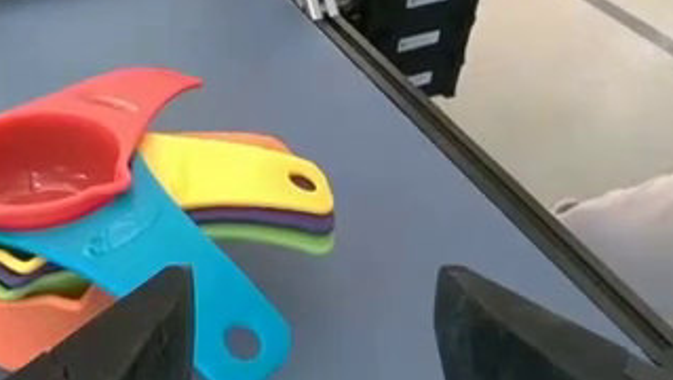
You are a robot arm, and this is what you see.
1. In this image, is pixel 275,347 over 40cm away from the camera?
no
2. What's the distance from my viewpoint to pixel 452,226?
Looks like 31.0cm.
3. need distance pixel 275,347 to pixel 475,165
Looks like 18.3cm.
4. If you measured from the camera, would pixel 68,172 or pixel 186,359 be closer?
That's pixel 186,359.
